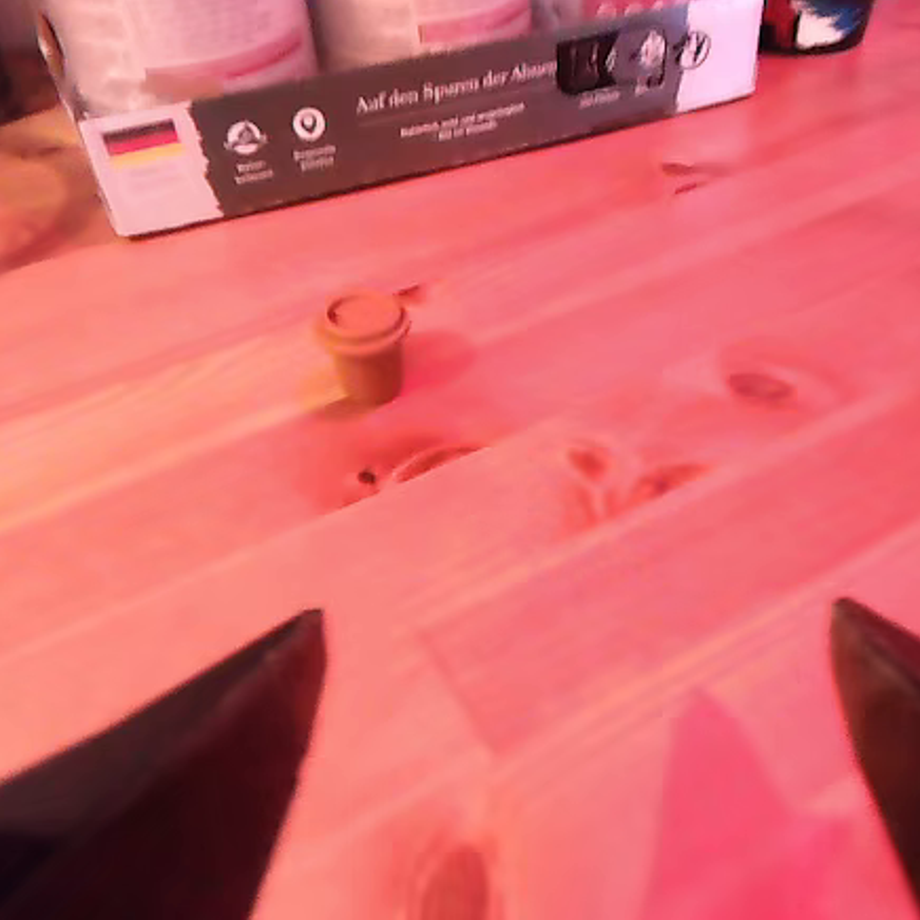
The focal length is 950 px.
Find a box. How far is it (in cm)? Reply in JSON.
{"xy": [235, 155], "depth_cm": 38.6}
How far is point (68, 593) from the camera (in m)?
0.26
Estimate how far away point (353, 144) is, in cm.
40.4
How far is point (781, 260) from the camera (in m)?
0.37
